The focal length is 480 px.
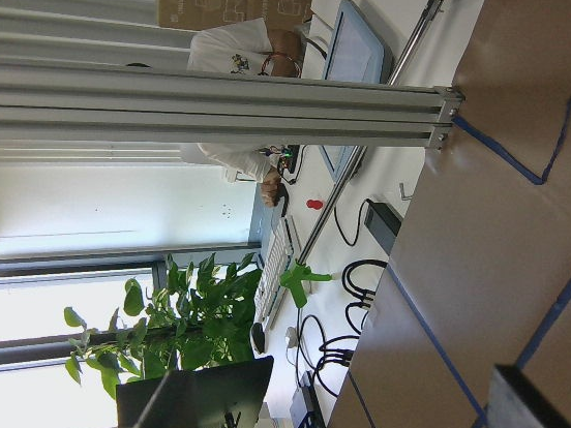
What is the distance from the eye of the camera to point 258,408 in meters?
1.13

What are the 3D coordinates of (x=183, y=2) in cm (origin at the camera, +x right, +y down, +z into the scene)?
(-55.4, -115.3, 261.9)

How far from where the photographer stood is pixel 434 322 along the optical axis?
581mm

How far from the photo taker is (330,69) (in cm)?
95.2

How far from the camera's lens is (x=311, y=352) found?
3.873ft

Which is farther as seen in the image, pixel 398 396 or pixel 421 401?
pixel 398 396

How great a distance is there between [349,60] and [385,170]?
0.712 feet

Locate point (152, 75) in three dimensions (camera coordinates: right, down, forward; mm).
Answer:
(-114, -118, 414)

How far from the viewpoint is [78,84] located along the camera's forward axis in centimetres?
39.7

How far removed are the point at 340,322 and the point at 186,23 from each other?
2211mm

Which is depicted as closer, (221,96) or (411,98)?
(221,96)

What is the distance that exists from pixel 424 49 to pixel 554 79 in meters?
0.33

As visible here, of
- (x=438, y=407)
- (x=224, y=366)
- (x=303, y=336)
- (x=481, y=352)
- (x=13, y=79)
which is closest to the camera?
(x=13, y=79)

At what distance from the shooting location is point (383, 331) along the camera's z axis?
702 mm

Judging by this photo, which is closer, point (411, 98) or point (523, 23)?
point (523, 23)

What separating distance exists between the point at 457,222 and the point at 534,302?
0.12 m

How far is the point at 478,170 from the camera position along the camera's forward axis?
496mm

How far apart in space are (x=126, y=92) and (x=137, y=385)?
2.256 ft

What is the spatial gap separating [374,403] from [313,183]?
534 millimetres

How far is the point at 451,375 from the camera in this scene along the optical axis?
1.824ft

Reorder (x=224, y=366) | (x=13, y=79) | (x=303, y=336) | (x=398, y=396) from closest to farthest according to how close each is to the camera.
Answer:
(x=13, y=79)
(x=398, y=396)
(x=224, y=366)
(x=303, y=336)

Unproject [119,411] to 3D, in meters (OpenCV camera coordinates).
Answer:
(-0.322, 0.385, 0.955)

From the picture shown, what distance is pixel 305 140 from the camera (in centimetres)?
48.2
